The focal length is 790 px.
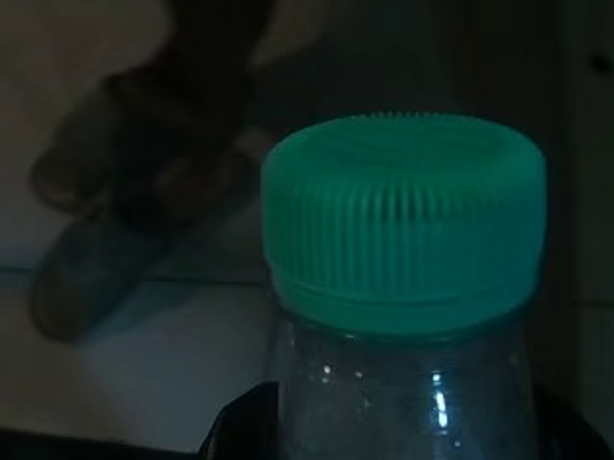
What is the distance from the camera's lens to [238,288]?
0.778 metres

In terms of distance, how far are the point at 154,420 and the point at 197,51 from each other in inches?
13.89

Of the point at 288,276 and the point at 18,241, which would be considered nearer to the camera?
the point at 288,276

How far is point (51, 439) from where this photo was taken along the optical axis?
0.754m

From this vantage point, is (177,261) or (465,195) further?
(177,261)

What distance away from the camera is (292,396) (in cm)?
8.2

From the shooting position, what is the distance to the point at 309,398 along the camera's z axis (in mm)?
79

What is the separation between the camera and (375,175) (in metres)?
0.070

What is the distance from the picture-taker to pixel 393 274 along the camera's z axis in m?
0.069

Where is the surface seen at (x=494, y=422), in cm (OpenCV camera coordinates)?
(1.8, 1.9, 7.7)

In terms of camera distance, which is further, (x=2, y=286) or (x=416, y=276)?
(x=2, y=286)

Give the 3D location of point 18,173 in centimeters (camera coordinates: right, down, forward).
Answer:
(-32.2, -6.3, 88.7)

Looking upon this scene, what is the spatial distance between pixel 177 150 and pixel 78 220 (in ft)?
0.410

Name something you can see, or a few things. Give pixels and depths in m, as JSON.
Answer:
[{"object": "green cap", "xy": [405, 216], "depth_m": 0.068}]

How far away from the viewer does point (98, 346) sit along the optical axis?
2.573ft

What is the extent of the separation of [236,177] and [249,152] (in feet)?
0.108

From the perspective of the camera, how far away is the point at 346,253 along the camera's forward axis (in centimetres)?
7.0

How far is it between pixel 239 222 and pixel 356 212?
73.9cm
